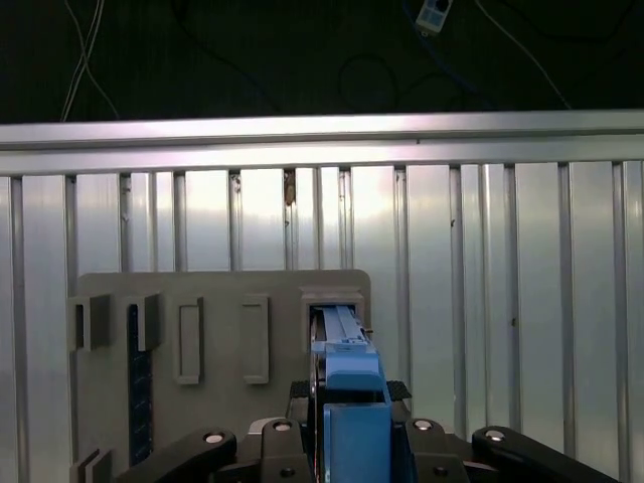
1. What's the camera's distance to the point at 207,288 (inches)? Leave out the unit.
11
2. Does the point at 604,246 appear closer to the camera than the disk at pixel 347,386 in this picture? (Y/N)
N
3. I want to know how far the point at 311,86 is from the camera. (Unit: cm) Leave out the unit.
110
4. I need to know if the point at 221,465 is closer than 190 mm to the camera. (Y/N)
Y
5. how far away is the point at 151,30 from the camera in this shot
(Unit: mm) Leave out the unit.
1112
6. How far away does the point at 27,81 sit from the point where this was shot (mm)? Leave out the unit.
1120
